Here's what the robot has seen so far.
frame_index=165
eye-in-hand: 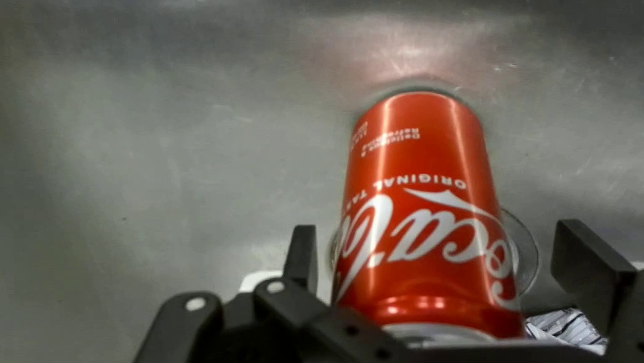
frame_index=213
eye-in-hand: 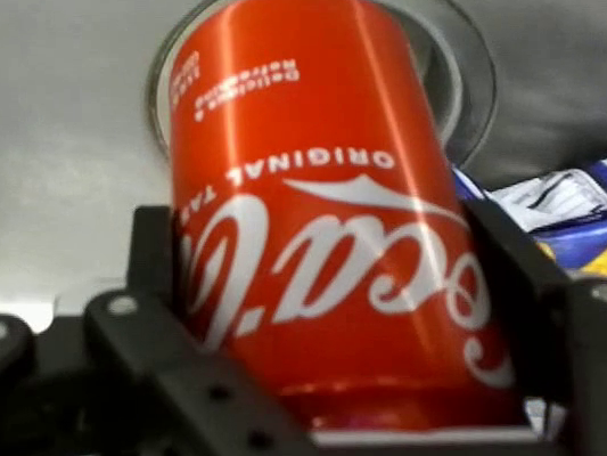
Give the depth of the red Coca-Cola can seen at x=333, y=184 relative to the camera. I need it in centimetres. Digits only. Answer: 14.2
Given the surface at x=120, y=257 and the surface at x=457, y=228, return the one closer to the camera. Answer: surface at x=457, y=228
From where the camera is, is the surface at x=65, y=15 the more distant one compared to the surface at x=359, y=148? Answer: Yes
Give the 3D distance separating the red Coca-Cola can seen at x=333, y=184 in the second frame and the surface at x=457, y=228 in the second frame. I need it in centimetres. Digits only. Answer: 2.3
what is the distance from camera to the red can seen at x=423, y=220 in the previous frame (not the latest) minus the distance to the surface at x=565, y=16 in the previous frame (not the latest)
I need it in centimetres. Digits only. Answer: -2.4
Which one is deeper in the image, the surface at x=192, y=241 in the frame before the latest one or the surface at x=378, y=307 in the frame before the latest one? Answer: surface at x=192, y=241 in the frame before the latest one
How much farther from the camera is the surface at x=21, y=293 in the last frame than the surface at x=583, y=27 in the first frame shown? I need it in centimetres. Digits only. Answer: 17.8
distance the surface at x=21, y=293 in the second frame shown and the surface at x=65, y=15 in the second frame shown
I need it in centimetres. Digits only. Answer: 13.7
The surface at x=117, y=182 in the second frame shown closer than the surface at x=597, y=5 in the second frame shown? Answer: No
